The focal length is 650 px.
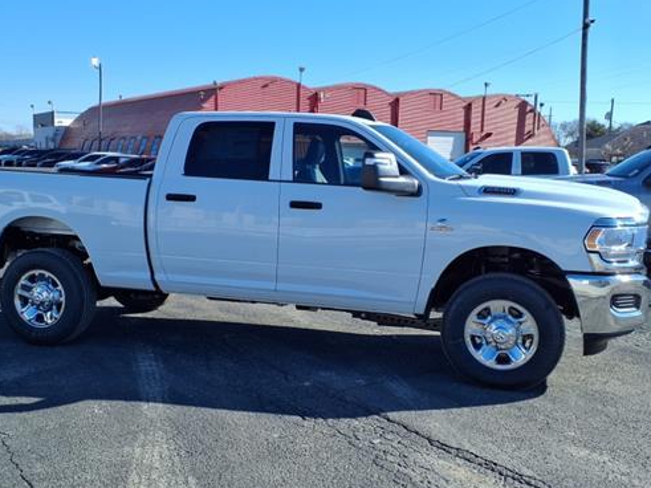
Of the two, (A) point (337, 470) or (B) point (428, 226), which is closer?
(A) point (337, 470)

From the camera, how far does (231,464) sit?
3.64 metres

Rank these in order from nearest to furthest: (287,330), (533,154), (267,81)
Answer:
1. (287,330)
2. (533,154)
3. (267,81)

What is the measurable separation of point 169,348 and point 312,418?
6.63ft

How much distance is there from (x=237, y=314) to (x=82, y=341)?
1.73 m

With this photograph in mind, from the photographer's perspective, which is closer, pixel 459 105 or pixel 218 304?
pixel 218 304

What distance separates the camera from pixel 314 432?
13.4ft

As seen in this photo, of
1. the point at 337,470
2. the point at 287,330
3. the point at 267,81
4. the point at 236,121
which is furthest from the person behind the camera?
the point at 267,81

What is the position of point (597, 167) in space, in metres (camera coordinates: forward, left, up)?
(26.02, -10.66, 3.01)

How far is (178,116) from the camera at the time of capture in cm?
559

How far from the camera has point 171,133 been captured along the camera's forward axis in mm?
5527

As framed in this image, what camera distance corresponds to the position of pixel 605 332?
187 inches

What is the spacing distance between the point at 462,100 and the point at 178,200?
146 ft

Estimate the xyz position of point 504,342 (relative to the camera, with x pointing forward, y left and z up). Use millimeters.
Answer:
(4870, -1312, -724)

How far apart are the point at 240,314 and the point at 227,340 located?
103cm

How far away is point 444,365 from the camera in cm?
553

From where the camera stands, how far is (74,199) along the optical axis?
18.4 feet

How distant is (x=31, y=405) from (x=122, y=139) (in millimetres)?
50660

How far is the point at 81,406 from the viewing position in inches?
173

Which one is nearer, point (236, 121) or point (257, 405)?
point (257, 405)

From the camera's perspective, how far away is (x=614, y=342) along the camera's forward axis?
630 cm

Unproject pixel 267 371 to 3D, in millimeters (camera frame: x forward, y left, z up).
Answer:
(5203, 469, -1022)

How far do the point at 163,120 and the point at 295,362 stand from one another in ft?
143
